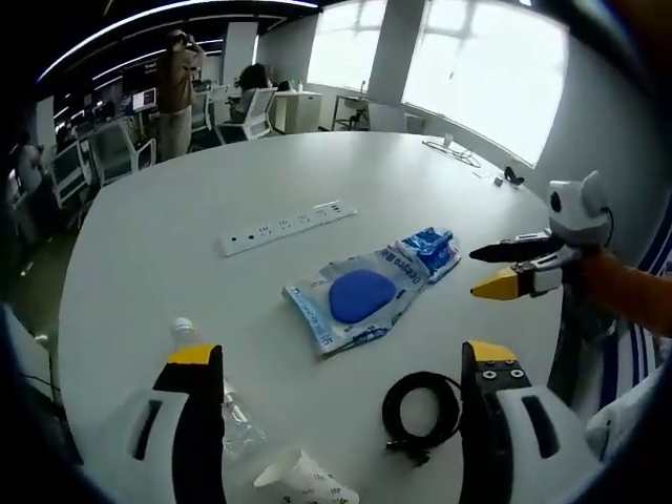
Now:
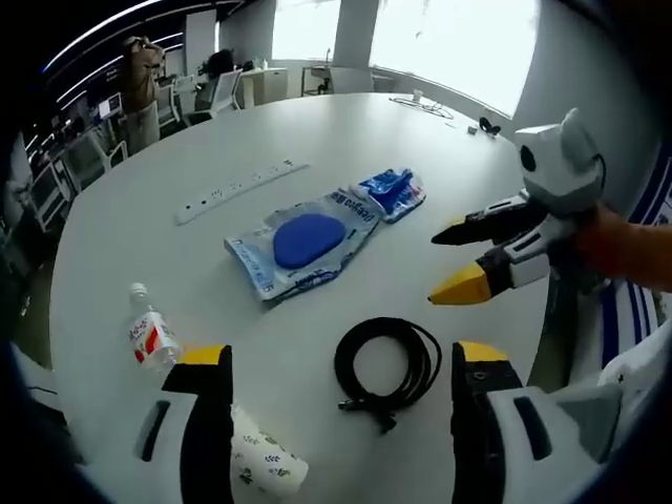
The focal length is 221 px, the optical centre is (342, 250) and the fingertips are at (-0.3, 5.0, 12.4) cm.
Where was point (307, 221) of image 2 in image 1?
[360, 277]
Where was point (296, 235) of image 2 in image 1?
[351, 291]
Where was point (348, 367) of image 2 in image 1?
[395, 413]
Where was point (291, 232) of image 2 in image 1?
[346, 287]
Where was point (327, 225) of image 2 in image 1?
[378, 283]
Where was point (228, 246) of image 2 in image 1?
[287, 295]
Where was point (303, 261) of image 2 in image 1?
[358, 317]
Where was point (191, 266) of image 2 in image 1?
[242, 306]
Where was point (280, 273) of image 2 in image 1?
[338, 327]
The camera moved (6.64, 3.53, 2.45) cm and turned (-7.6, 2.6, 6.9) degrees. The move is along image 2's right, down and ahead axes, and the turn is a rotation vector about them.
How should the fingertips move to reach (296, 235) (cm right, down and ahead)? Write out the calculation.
Match in image 1: (351, 291)
Lens distortion: small
Corrected for the turn = (351, 291) rotated by (7.6, -2.6, -6.9) degrees = (344, 261)
Parallax in x = 344 − 296 = 48 px
Pixels from centre = 344 − 342 = 2 px
Depth = (focal length × move right − pixels from centre × move ahead) ÷ parallax = (221 × 6.64 − 2 × 2.45) ÷ 48 = (1467.44 − 4.9) ÷ 48 = 1462.54 ÷ 48 = 30.5 cm
Right of the camera = (x − centre x) × depth ÷ focal length = (296 − 342) × 30.5 ÷ 221 = -6.3 cm
Down from the camera = (y − centre y) × depth ÷ focal length = (235 − 250) × 30.5 ÷ 221 = -2.1 cm
From the fingertips = (right, down, depth) − fingertips = (-6.3, -2.1, 30.5) − (-0.3, 5.0, 12.4) = (-6.0, -7.1, 18.1) cm
Between the fingers? no
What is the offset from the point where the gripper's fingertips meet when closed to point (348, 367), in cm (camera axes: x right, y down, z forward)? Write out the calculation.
Match in image 1: (395, 413)
Lens distortion: too large to triangulate
Depth ≈ 20.1 cm
Right of the camera ≈ 0.7 cm
Down from the camera ≈ 11.9 cm
From the fingertips = (right, down, depth) − fingertips = (0.7, 11.9, 20.1) − (-0.3, 5.0, 12.4) = (1.0, 6.9, 7.7) cm
Between the fingers? no
